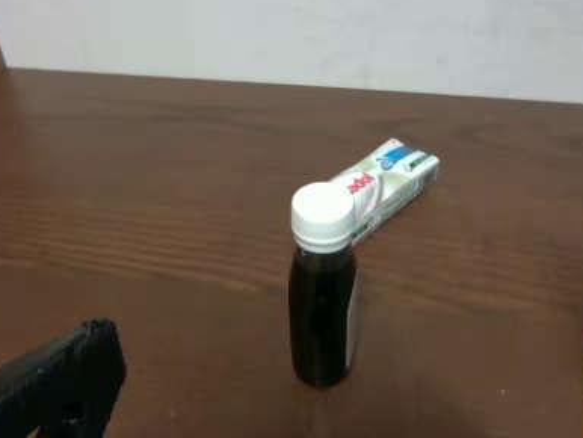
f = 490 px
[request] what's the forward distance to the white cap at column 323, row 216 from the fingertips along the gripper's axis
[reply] 0.122 metres
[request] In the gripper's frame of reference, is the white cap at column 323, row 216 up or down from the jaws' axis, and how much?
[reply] down: 0.048 metres
